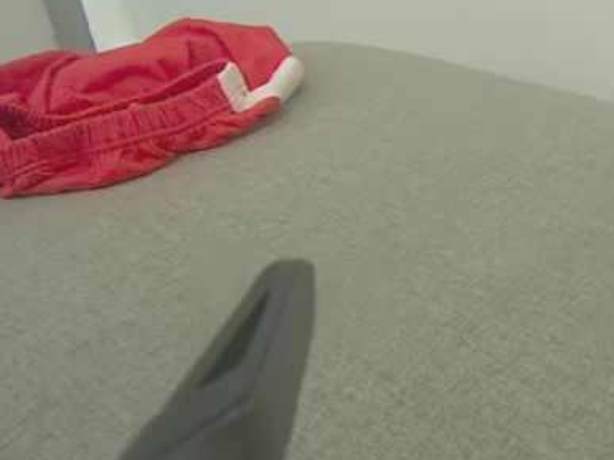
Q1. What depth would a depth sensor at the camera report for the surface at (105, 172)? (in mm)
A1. ~402 millimeters

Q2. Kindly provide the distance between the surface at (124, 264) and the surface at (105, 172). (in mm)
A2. ~80 millimeters

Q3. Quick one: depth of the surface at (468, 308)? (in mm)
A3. ~263 millimeters

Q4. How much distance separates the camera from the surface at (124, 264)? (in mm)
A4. ~337 millimeters

